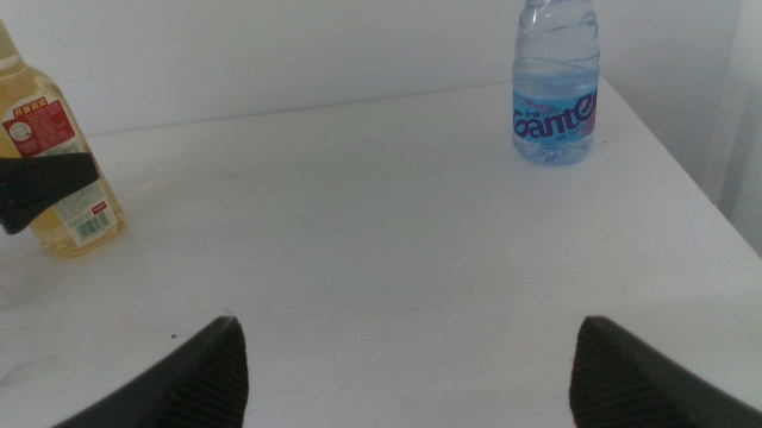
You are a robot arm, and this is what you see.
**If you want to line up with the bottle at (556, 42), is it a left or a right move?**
right

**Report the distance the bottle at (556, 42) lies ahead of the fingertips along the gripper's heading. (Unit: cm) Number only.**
32

